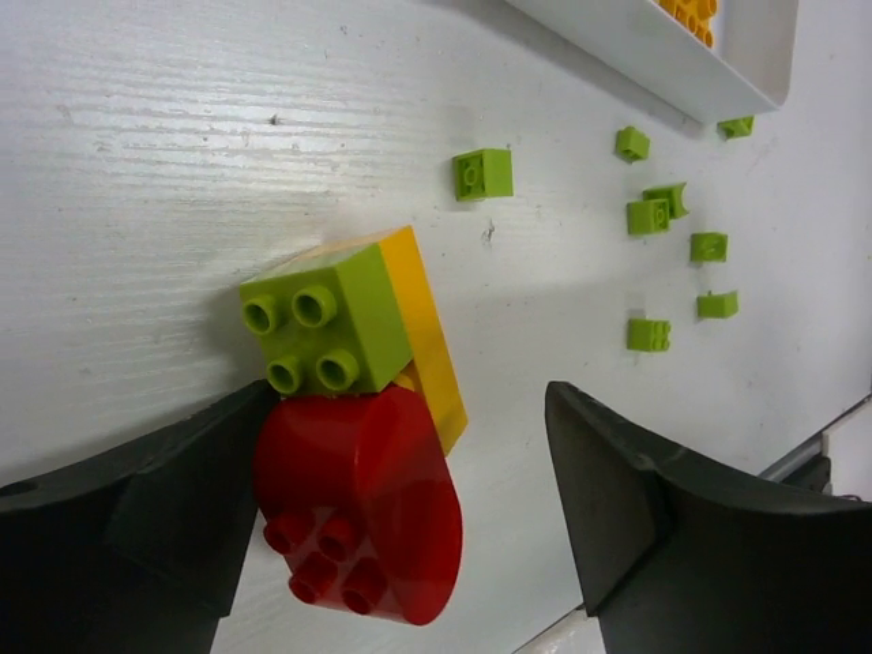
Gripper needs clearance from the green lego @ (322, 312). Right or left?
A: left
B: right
B: right

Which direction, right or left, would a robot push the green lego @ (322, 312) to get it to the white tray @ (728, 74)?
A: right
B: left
A: right

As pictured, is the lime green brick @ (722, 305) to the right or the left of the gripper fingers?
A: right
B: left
A: right

